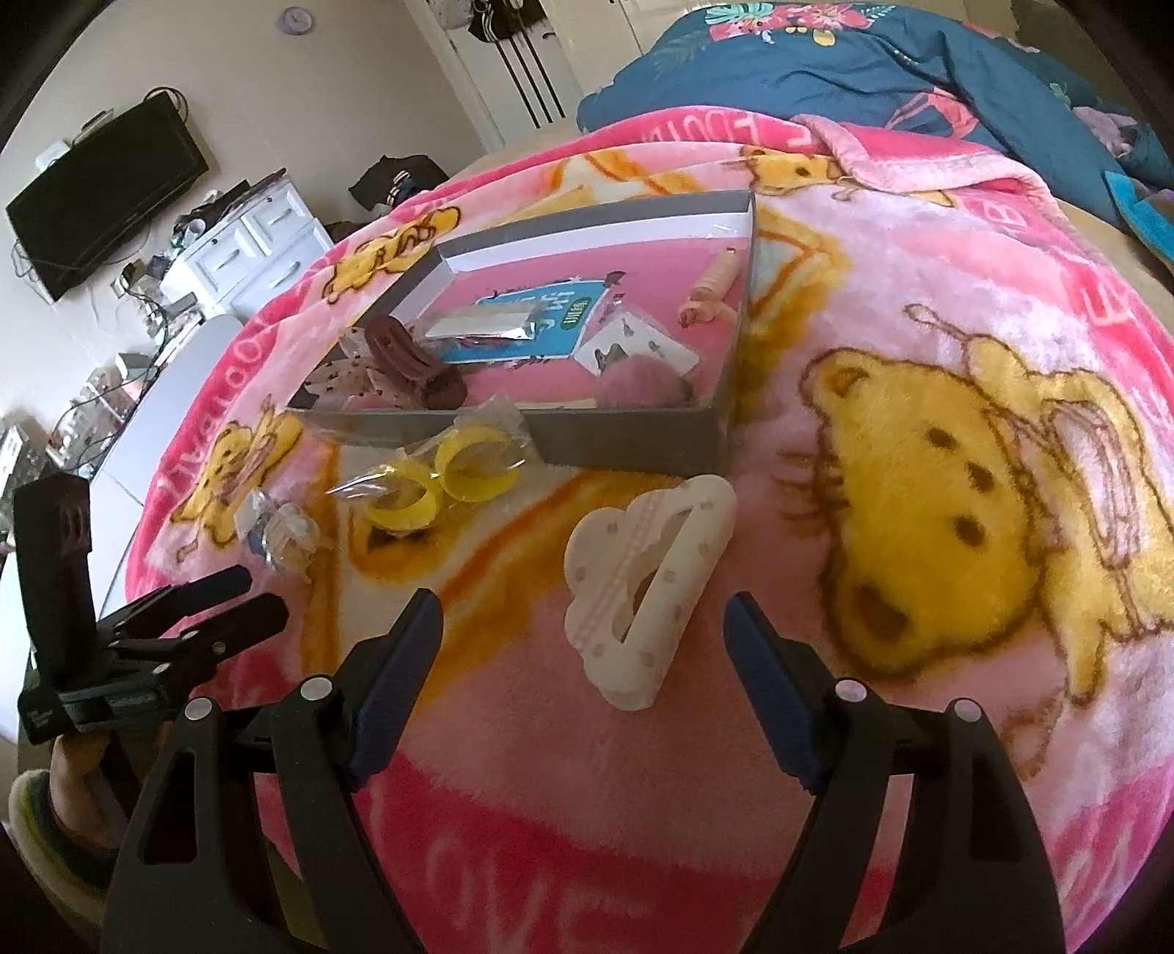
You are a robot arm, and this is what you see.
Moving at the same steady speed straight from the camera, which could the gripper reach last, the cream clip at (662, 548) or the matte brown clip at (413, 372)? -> the matte brown clip
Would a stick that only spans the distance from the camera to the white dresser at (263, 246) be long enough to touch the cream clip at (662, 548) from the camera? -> yes
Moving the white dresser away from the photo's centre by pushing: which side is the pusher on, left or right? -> right
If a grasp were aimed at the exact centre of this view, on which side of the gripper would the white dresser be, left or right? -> left
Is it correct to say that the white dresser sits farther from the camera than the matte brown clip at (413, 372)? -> yes
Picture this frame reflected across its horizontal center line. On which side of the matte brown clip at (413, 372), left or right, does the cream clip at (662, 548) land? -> right
